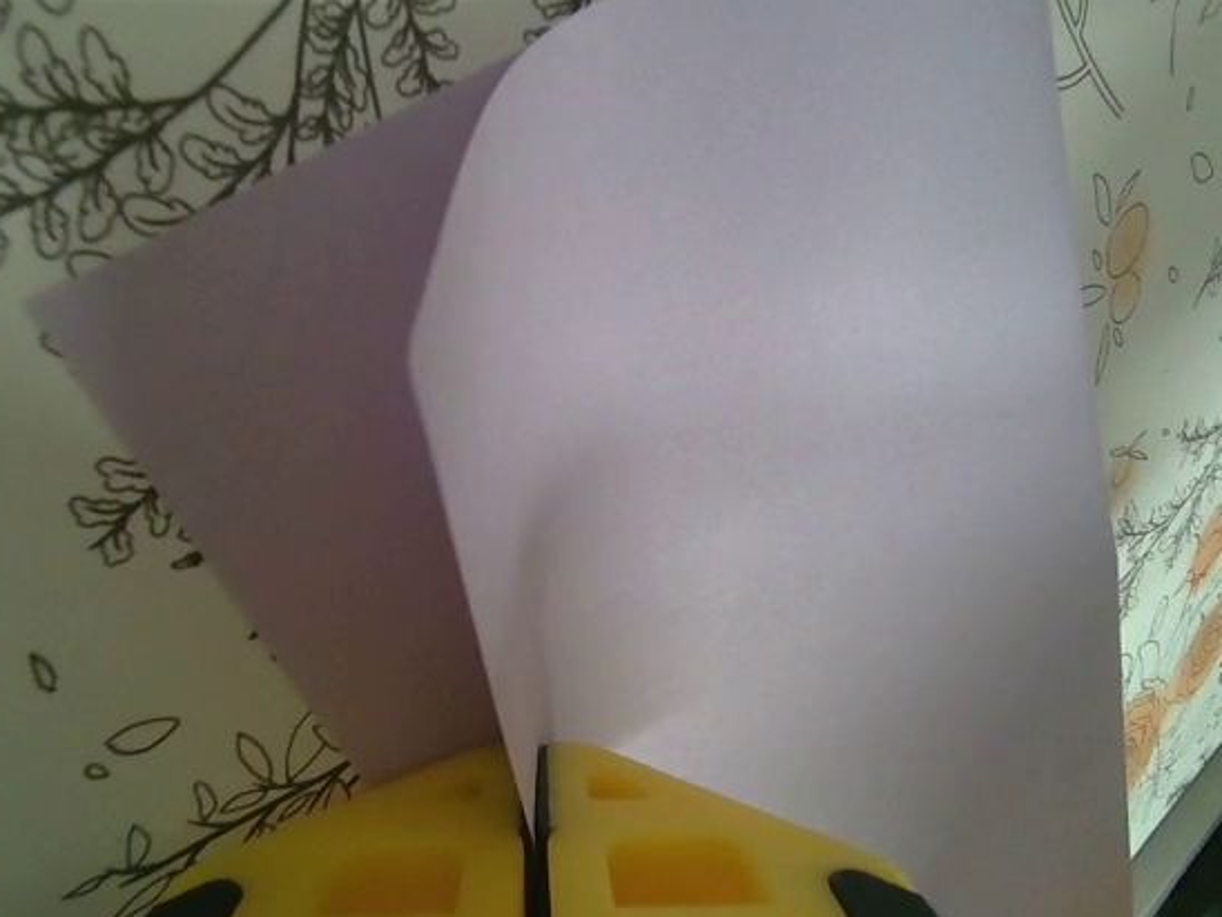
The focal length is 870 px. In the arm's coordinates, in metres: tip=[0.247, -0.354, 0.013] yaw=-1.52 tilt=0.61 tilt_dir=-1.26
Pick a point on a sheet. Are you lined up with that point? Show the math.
Sheet: at (754, 418)
Where the gripper would land, going straight down: (532, 781)
Gap right in the picture ≈ 0.030 m
Gap up in the picture ≈ 0.037 m
Picture right, in the arm's axes = (cos(yaw), sin(yaw)) = (cos(-1.52), sin(-1.52)) = (0.051, -0.999)
Picture up, in the arm's axes = (-sin(yaw), cos(yaw)) = (0.999, 0.051)
Move = gap right · picture right + gap up · picture up = 0.030 · (0.051, -0.999) + 0.037 · (0.999, 0.051) = (0.038, -0.028) m
New position = tip + move = (0.247, -0.354) + (0.038, -0.028) = (0.285, -0.382) m
Length of the move = √(0.038² + (-0.028)²) = 0.047 m
Lined up (within 0.02 m)? 0.047 ≥ 0.02, so no
